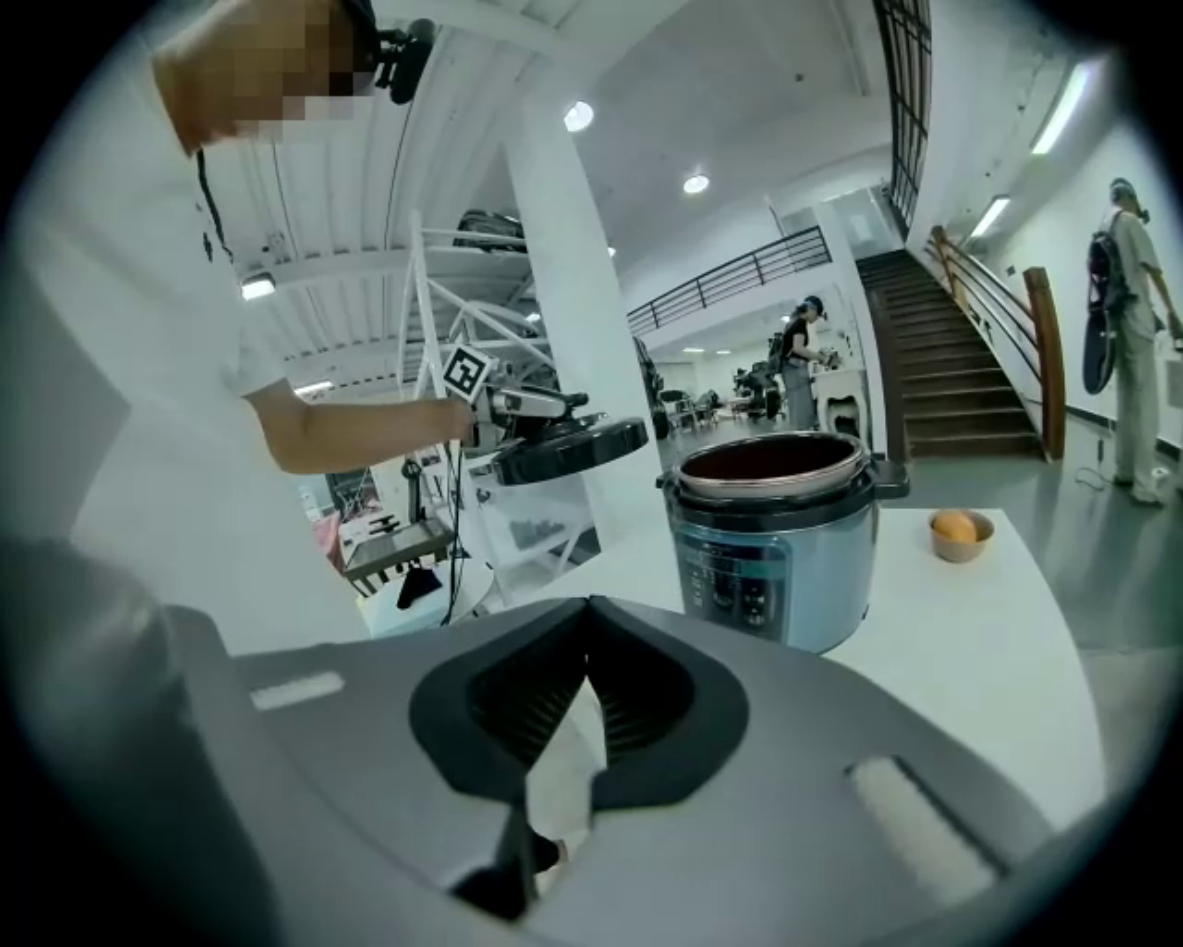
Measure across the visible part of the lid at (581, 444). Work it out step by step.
Actual size ≈ 21.1 cm
Edge pixels: (492, 467), (646, 428)
Apparent size = √((646 − 492)² + (467 − 428)²) = 159 px
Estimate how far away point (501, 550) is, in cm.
108.8
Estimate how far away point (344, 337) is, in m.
2.711
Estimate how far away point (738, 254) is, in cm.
490.6
